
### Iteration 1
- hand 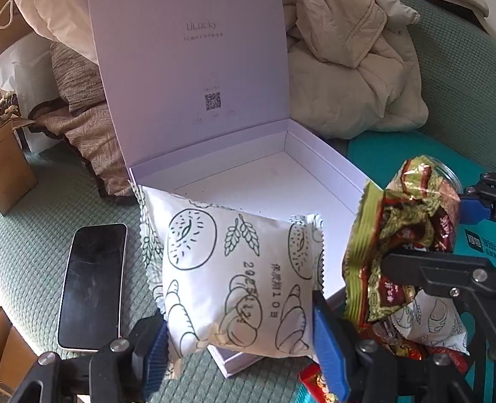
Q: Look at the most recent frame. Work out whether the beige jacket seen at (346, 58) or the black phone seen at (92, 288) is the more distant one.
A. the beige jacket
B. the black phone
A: A.
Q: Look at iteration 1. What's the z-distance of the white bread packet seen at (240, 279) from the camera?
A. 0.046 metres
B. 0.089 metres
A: B.

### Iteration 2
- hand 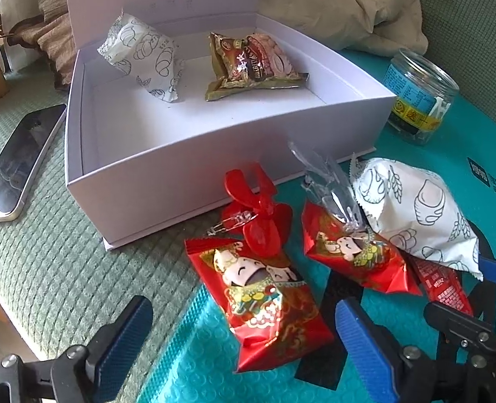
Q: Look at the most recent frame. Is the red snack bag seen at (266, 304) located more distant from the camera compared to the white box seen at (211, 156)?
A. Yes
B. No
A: B.
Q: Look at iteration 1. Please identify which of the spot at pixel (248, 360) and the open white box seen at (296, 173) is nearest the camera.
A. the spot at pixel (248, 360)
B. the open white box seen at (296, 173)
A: A.
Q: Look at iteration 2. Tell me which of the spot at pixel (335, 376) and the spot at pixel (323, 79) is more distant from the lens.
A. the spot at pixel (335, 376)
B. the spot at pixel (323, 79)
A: B.
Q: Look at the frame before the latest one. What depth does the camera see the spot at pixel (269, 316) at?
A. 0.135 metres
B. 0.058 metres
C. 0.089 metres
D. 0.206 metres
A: C.
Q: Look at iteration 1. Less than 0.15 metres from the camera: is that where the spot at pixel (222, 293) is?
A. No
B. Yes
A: B.
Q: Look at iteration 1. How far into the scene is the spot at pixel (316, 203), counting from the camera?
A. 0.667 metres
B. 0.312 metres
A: B.
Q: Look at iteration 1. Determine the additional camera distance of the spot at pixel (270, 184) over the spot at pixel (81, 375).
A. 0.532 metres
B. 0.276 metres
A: B.
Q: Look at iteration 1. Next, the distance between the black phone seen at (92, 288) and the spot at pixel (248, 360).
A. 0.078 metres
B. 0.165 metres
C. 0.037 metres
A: B.
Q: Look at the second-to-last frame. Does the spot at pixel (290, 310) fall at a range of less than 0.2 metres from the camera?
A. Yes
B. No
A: A.
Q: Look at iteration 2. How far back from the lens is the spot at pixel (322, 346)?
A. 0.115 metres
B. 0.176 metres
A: A.
